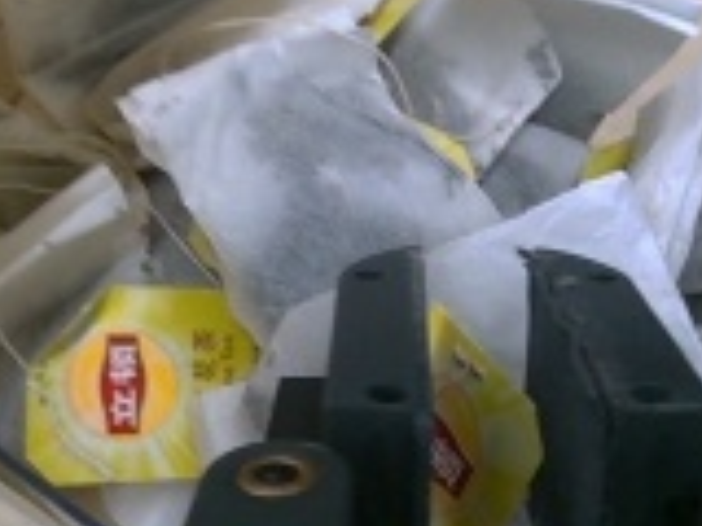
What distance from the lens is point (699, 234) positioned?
0.461ft

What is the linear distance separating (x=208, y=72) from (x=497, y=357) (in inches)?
2.21

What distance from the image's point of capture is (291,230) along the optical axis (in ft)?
0.430

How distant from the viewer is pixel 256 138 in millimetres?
132

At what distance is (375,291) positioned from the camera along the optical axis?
9.5cm

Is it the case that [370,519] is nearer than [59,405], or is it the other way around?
[370,519]

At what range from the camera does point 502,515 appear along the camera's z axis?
0.102m

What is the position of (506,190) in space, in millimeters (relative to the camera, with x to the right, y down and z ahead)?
(28, -13, 168)

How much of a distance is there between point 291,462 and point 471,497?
0.037 m

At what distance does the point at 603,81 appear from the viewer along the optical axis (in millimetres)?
167

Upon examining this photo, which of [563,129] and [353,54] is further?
[563,129]

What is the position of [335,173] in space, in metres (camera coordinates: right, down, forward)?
(-0.002, -0.013, 0.135)

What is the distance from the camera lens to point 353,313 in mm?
91

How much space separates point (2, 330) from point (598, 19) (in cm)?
10.4

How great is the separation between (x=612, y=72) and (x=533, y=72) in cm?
1.4

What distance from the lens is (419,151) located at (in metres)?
0.142

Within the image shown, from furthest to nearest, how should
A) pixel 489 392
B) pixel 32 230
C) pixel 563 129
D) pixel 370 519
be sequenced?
pixel 563 129 → pixel 32 230 → pixel 489 392 → pixel 370 519

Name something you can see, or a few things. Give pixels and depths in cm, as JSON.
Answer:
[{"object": "yellow-tagged bag", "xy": [462, 436], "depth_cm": 10.3}]
